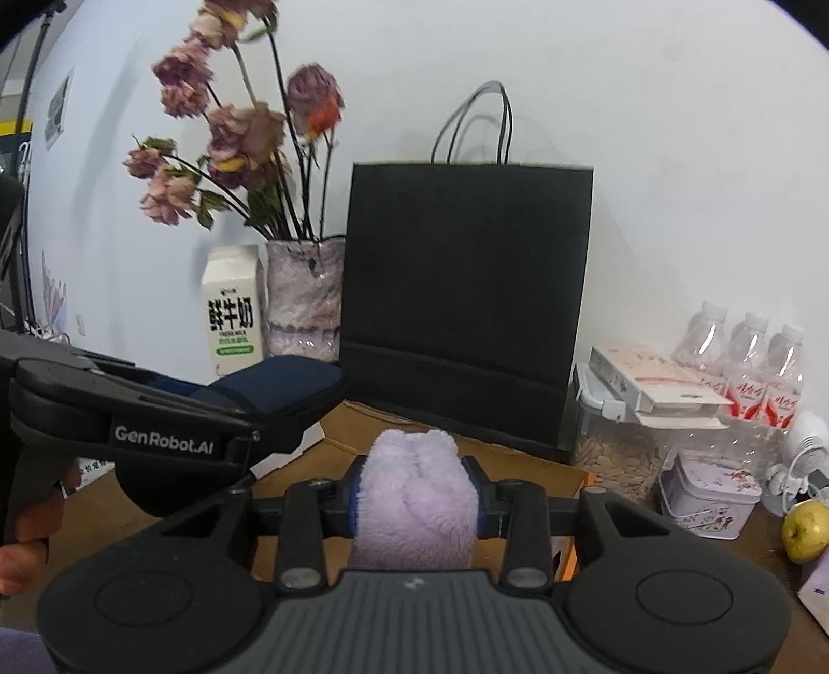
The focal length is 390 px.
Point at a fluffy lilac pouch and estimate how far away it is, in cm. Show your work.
Location: (414, 492)
Endpoints: (356, 498), (478, 502)
Size in the image = sqrt((478 - 356)^2 + (502 - 498)^2) = 122 px
Physical size ≈ 3.3 cm
Depth = focal length * physical size / size in the image = 390 * 3.3 / 122 = 10.5 cm
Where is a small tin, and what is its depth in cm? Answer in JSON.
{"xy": [710, 492], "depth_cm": 28.1}
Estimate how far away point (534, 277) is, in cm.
31.5
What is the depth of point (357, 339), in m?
0.422
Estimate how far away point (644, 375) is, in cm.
31.2
